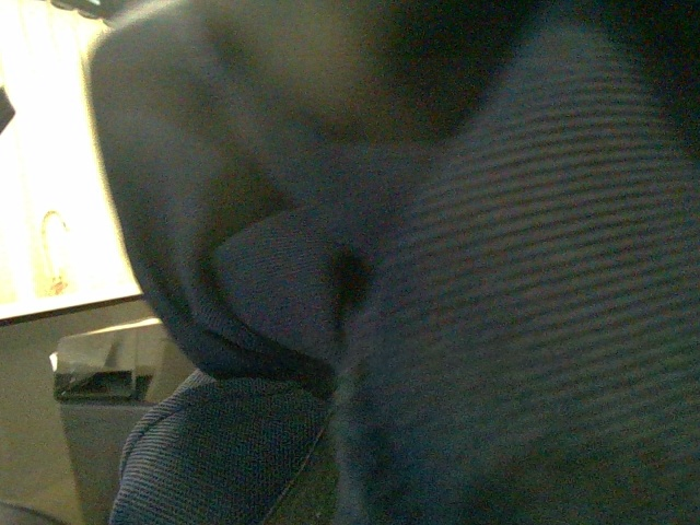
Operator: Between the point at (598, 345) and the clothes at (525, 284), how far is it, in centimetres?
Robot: 1.2 centimetres.
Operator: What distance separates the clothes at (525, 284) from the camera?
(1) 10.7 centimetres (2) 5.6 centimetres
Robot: 2
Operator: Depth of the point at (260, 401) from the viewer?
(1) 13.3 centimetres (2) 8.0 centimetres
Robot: 2
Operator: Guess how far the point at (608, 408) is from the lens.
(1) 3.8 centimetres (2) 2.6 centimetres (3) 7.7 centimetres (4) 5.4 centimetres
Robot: 4
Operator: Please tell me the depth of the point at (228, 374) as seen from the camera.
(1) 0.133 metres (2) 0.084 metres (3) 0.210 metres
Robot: 2
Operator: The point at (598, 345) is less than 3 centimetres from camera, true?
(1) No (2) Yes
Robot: 1
